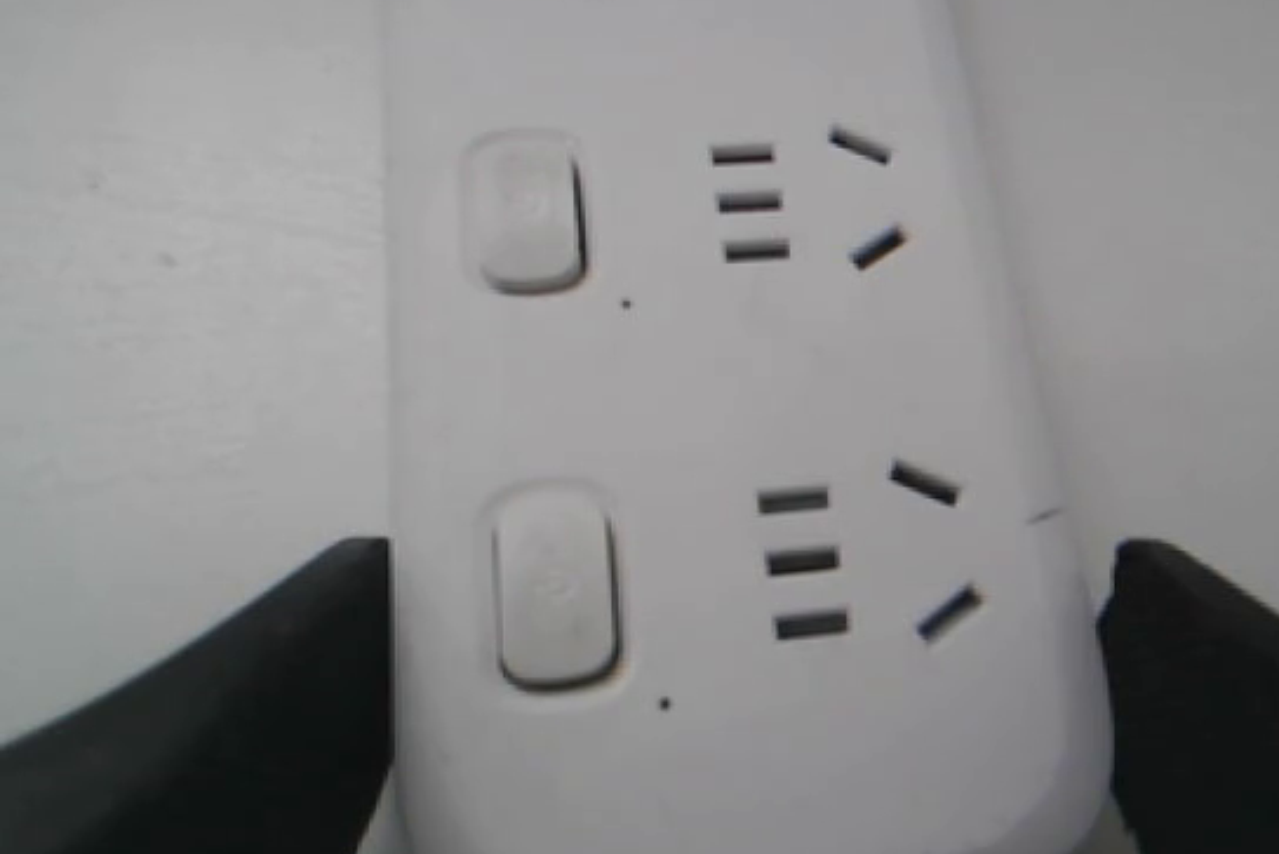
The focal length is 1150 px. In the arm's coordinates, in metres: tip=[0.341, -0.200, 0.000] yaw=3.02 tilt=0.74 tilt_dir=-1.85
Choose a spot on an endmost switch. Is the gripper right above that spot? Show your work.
Endmost switch: at (551, 532)
Spot straight below the gripper: (764, 670)
Error right in the picture ≈ -0.023 m
Error up in the picture ≈ 0.012 m
Picture right, in the arm's axes = (cos(yaw), sin(yaw)) = (cos(3.02), sin(3.02)) = (-0.993, 0.121)
Picture up, in the arm's axes = (-sin(yaw), cos(yaw)) = (-0.121, -0.993)
Move = error right · picture right + error up · picture up = -0.023 · (-0.993, 0.121) + 0.012 · (-0.121, -0.993) = (0.021, -0.015) m
Target = tip + move = (0.341, -0.200) + (0.021, -0.015) = (0.362, -0.215) m
Length of the move = √(0.021² + (-0.015)²) = 0.026 m
Lined up (within 0.02 m)? 0.026 ≥ 0.02, so no
